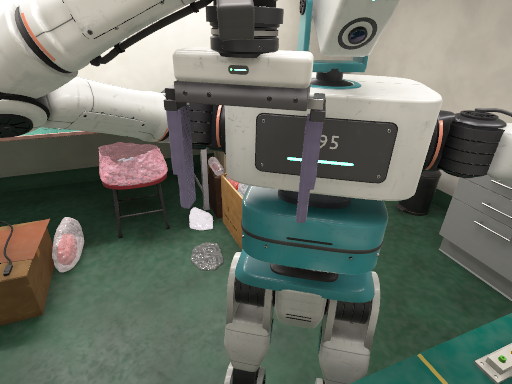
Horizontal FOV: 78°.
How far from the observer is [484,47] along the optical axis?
2.24 metres

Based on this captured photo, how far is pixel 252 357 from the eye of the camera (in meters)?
0.85

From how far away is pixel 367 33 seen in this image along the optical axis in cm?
39.7

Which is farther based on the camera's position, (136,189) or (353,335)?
(136,189)

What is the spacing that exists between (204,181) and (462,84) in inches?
83.58

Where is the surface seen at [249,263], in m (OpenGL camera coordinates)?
(-0.016, -0.174, -0.771)

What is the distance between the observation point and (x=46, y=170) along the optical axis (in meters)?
2.85

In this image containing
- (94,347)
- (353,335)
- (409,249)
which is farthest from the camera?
(409,249)

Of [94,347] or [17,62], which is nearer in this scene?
[17,62]

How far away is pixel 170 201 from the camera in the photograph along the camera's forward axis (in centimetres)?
273.2

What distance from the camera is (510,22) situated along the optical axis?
207.3 centimetres

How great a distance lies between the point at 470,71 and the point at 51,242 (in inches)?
124.40

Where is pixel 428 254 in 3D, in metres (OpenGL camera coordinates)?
(1.190, -0.431, -2.187)

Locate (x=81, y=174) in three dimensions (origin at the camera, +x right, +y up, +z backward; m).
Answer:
(-1.636, 0.164, -2.972)

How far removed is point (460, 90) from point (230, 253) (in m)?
2.15

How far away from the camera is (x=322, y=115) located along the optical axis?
301mm

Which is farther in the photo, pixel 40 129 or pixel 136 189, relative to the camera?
pixel 136 189

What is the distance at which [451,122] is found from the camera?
50.8 centimetres

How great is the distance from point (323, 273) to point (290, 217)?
244mm

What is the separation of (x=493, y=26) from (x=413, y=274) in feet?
5.83

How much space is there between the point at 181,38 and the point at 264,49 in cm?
286.6

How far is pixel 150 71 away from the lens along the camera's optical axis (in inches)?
110.53

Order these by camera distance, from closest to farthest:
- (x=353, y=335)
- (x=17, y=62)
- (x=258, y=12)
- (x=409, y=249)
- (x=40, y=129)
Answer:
(x=258, y=12) → (x=17, y=62) → (x=353, y=335) → (x=40, y=129) → (x=409, y=249)
